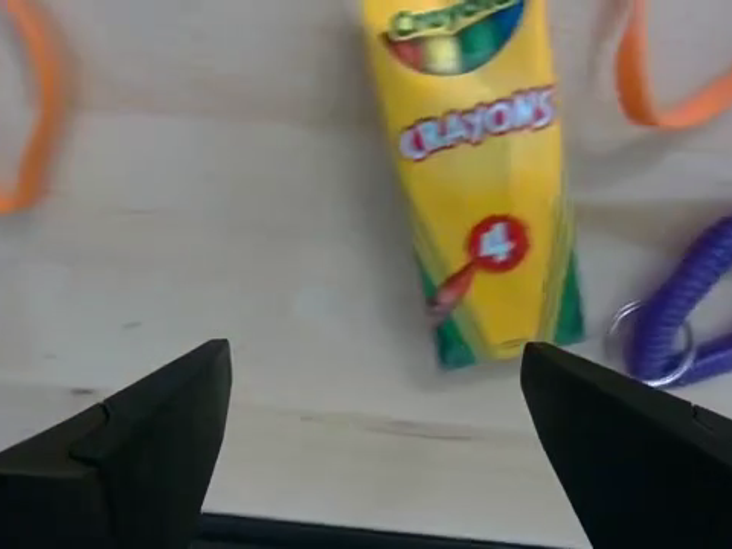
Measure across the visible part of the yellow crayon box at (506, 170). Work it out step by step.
Physical size ≈ 3.4 cm
Opposite edges: (403, 184), (562, 163)
Size in pixels = √((562 - 403)² + (184 - 163)²) = 160 px
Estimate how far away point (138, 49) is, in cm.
11.5
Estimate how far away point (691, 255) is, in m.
0.121
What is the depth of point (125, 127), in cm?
12.4
